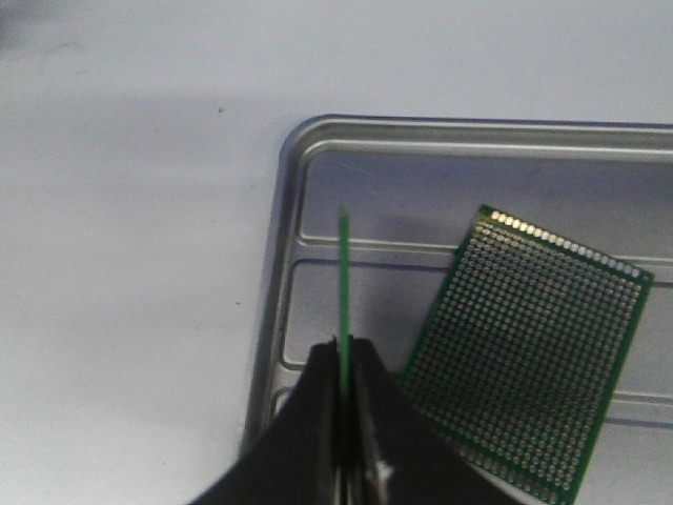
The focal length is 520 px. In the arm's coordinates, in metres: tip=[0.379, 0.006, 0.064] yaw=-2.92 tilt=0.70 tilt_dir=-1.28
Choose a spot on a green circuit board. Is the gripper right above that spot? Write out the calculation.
Green circuit board: pixel (515, 363)
Going straight down, the gripper lands at: (356, 396)
Error right in the image ≈ 0.051 m
Error up in the image ≈ 0.009 m
Image right, in the arm's axes = (cos(yaw), sin(yaw)) = (cos(-2.92), sin(-2.92)) = (-0.976, -0.220)
Image up, in the arm's axes = (-sin(yaw), cos(yaw)) = (0.220, -0.976)
Move = error right × image right + error up × image up = 0.051 × (-0.976, -0.220) + 0.009 × (0.220, -0.976) = (-0.048, -0.020) m
New position = tip + move = (0.379, 0.006) + (-0.048, -0.020) = (0.331, -0.014) m
Length of the move = √((-0.048)² + (-0.020)²) = 0.052 m
Lined up (within 0.02 m)? 0.052 ≥ 0.02, so no
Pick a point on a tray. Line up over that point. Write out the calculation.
Tray: pixel (412, 179)
Going straight down, the gripper lands at: (356, 396)
Error right in the image ≈ 0.023 m
Error up in the image ≈ 0.077 m
Image right, in the arm's axes = (cos(yaw), sin(yaw)) = (cos(-2.92), sin(-2.92)) = (-0.976, -0.220)
Image up, in the arm's axes = (-sin(yaw), cos(yaw)) = (0.220, -0.976)
Move = error right × image right + error up × image up = 0.023 × (-0.976, -0.220) + 0.077 × (0.220, -0.976) = (-0.006, -0.080) m
New position = tip + move = (0.379, 0.006) + (-0.006, -0.080) = (0.373, -0.074) m
Length of the move = √((-0.006)² + (-0.080)²) = 0.080 m
Lined up before the move (within 0.02 m)? 0.080 ≥ 0.02, so no
